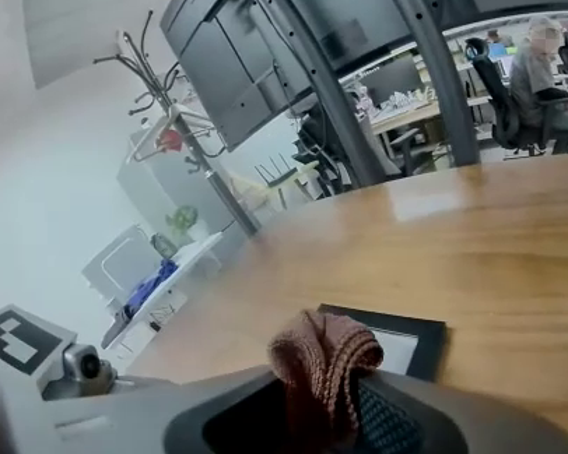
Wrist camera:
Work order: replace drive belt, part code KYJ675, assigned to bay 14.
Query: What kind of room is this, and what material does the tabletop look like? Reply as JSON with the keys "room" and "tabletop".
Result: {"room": "office or lab", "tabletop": "wood"}
Query: Estimate the camera's range to the spot at (x=332, y=384). (in mm) Leave out the unit.
Result: 73
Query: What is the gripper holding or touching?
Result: A brownish-pink knitted cloth
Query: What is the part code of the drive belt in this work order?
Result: KYJ675
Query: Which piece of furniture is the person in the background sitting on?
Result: An office chair
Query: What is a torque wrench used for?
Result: It is used to tighten a bolt or nut to a specific torque.
